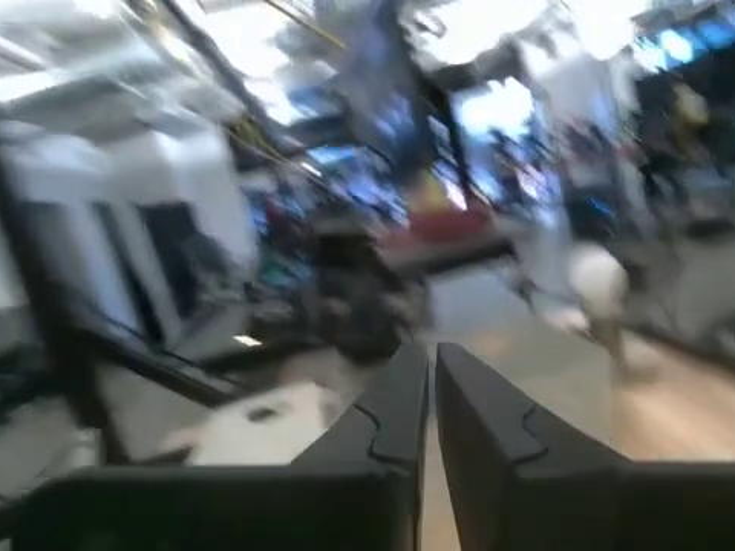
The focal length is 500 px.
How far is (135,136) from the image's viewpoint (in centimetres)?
459.9

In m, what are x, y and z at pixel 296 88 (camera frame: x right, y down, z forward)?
(-0.621, -1.649, 4.399)

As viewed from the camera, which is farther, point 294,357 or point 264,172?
point 264,172

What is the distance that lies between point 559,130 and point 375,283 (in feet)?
14.900

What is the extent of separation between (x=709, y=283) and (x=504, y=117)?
7.616ft

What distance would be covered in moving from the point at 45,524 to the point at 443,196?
4.399ft

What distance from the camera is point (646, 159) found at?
4.259 m

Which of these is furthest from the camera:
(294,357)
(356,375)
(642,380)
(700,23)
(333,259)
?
(700,23)

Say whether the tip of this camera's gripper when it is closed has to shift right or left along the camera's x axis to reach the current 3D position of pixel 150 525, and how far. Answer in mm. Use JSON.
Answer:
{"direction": "left", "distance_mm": 30}

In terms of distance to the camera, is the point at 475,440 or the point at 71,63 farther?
the point at 71,63

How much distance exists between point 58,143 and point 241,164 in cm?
164.0

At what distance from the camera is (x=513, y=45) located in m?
4.417

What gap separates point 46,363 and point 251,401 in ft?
0.801

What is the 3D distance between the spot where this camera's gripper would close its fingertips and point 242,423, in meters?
0.571

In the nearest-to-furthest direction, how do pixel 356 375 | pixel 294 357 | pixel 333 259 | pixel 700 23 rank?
pixel 333 259 < pixel 356 375 < pixel 294 357 < pixel 700 23

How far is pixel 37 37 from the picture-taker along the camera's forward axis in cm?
410.2

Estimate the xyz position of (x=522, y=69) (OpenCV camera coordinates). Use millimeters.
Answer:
(1410, -1864, 4447)

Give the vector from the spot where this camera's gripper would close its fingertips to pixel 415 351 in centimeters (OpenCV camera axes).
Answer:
(-0.5, -0.4, -1.0)

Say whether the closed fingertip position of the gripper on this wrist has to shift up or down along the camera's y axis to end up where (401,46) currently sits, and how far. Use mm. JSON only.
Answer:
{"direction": "up", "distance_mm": 434}

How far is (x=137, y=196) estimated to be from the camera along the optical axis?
4680mm

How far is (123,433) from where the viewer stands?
640 mm

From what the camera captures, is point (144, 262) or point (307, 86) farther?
point (144, 262)

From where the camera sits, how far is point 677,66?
4.158 m

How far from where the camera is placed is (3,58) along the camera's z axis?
4.094 meters

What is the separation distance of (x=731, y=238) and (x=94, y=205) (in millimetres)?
5370

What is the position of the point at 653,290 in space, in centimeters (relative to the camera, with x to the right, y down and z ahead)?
(153.5, 7.7, 260.5)

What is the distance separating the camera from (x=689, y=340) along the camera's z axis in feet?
1.888
